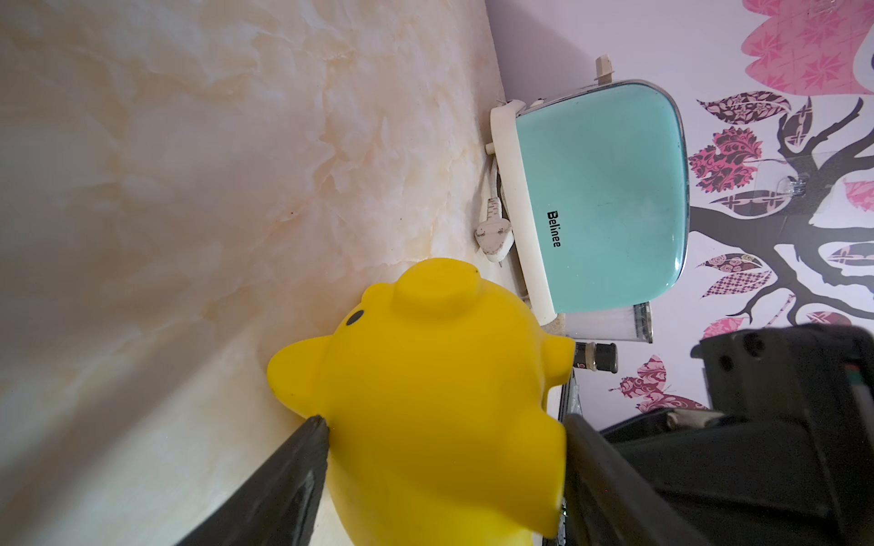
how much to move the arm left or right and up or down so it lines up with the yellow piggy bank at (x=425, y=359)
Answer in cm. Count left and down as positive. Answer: [0.5, -1.9]
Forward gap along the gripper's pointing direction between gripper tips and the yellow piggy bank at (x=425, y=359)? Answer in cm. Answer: 1.1
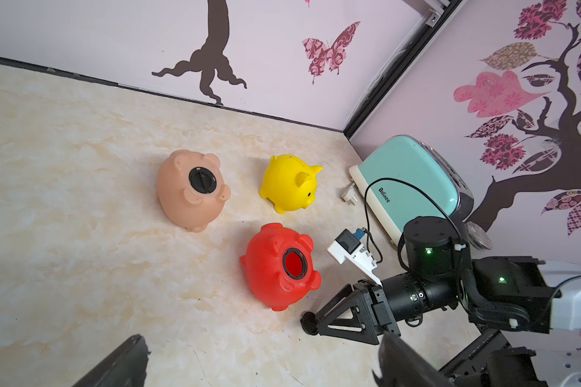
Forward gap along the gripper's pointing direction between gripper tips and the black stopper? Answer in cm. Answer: 28.5
